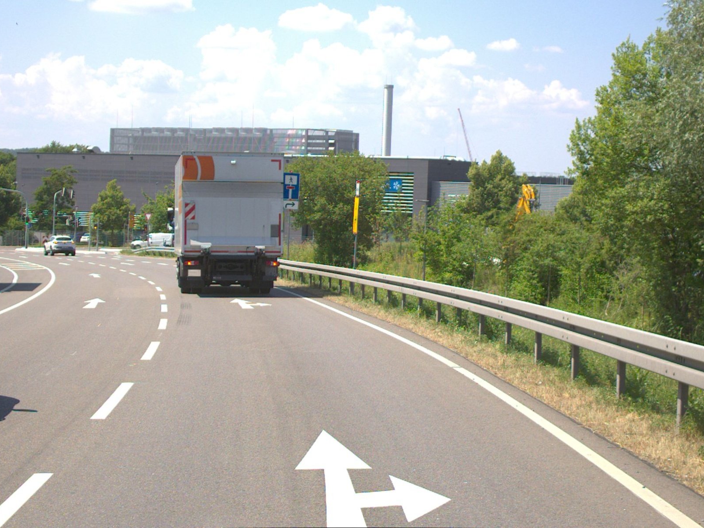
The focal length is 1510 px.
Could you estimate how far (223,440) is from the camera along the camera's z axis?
37.0 ft

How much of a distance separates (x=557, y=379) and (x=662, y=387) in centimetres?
217

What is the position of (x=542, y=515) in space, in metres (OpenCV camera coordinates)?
(1.06, 1.38, 8.36)

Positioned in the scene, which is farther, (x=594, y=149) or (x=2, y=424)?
(x=594, y=149)

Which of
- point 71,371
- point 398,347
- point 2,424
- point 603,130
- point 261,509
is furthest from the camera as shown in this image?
point 603,130

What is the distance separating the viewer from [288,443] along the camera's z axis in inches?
439

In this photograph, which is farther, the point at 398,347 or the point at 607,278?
the point at 607,278

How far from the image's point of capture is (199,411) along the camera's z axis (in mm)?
13176

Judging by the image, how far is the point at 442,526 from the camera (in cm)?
808

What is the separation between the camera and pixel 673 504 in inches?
349

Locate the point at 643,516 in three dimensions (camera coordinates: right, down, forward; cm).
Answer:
(164, 141, 850)

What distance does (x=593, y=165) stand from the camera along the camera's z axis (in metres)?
40.8

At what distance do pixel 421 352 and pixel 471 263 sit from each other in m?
52.4

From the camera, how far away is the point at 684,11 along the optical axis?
131 ft

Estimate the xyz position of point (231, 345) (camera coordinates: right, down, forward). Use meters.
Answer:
(-1.68, 1.12, 20.88)

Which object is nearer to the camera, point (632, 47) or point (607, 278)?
point (632, 47)

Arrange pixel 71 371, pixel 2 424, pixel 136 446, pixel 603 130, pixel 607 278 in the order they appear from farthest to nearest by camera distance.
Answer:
1. pixel 607 278
2. pixel 603 130
3. pixel 71 371
4. pixel 2 424
5. pixel 136 446

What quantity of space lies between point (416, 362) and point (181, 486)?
9.18 meters

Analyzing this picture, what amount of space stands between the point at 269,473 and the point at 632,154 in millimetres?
31701

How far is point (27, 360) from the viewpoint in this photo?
18.1 m

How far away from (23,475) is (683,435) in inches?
202

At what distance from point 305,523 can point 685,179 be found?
31938mm

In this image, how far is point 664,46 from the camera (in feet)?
136
